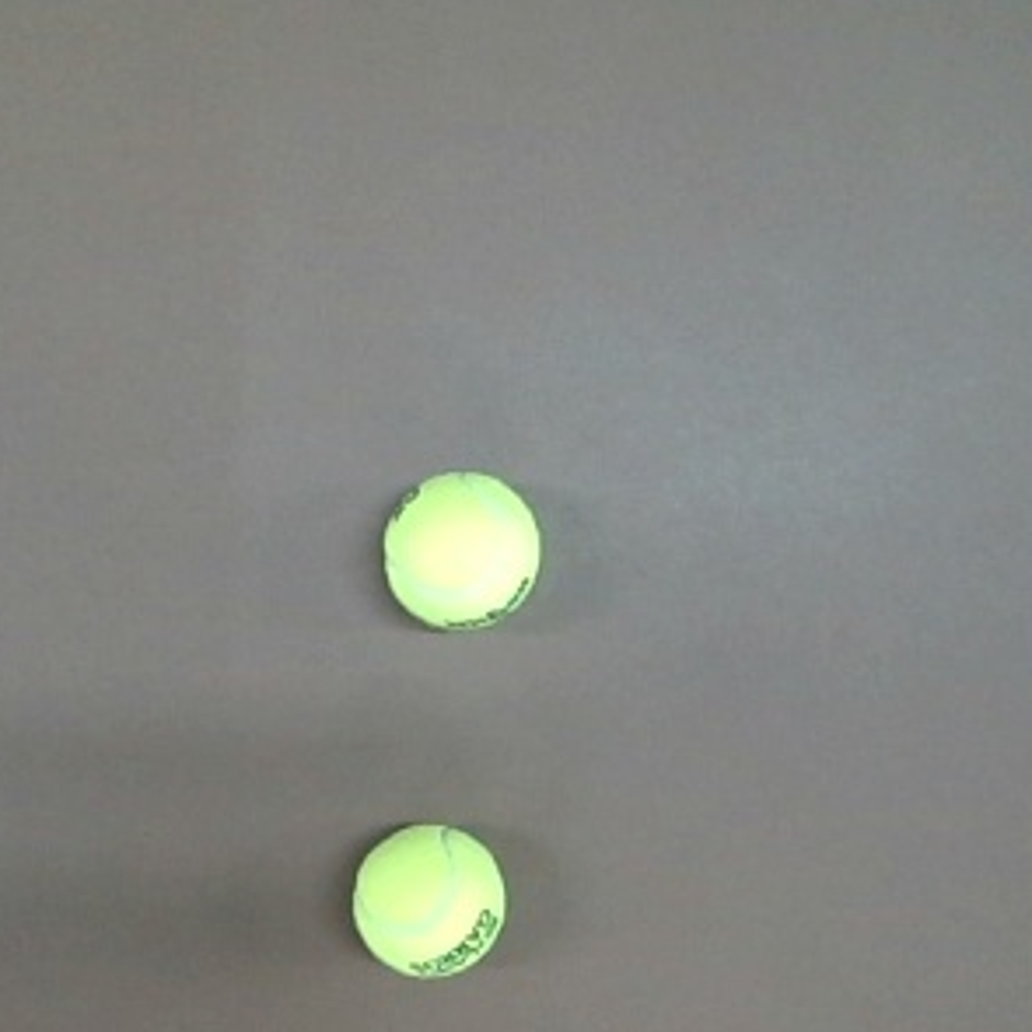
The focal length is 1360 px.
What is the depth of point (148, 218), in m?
0.60
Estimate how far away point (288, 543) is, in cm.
61.8
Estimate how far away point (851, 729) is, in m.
0.62
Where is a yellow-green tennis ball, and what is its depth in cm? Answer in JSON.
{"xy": [428, 890], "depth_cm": 57.3}
